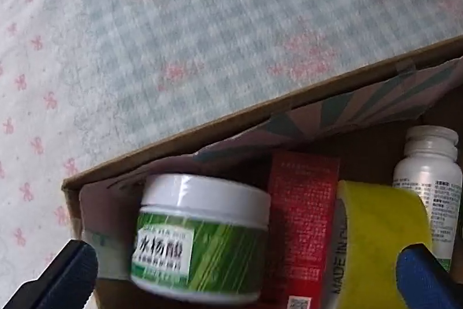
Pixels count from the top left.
Input: Which side should I shove the yellow tape roll from, left or right, so it slides out of the frame across the closer side edge?
Output: left
Input: With x growing to the right, is centre_x minus the yellow tape roll's x greater than zero?
Output: no
